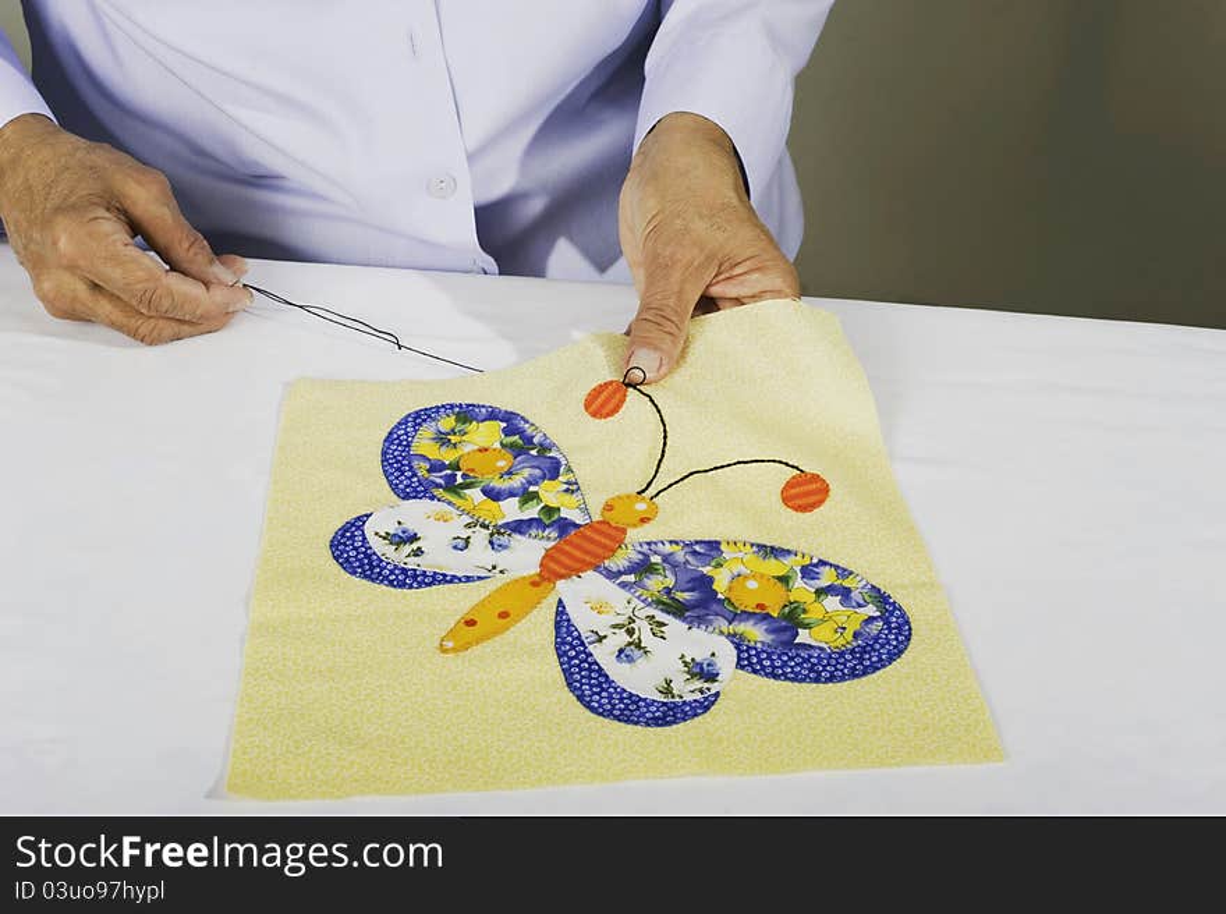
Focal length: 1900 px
dist the butterfly applique seen at 608,577 to the yellow fabric square seen at 511,686? I need it in m. Answer in JSON.
Answer: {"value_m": 0.097}
Work out how long the blue floral fabric wing seen at 768,606 is. I need it in m. Answer in JSON.
Answer: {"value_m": 0.163}
Roughly how long would you say the butterfly applique is? I need it in m. Answer in JSON.
Answer: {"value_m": 0.285}
What's nearer the camera in this picture, the butterfly applique or the black embroidery thread seen at 357,325? Answer in JSON.
Answer: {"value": "butterfly applique"}
